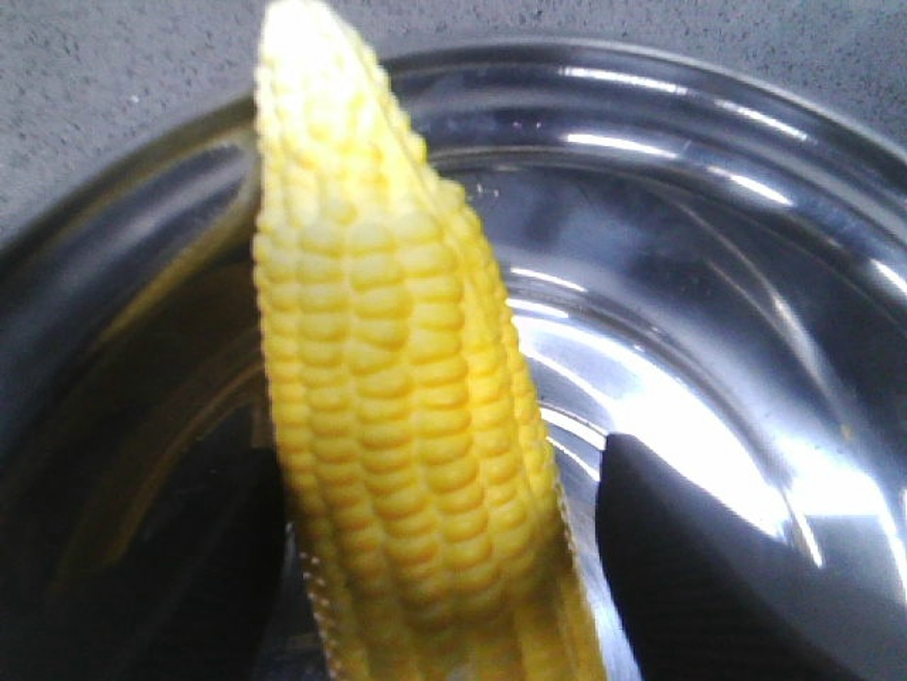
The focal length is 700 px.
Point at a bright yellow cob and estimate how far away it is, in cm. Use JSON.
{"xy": [417, 460], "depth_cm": 9.8}
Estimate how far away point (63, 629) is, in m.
0.066
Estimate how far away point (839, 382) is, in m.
0.155
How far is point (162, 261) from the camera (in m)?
0.107
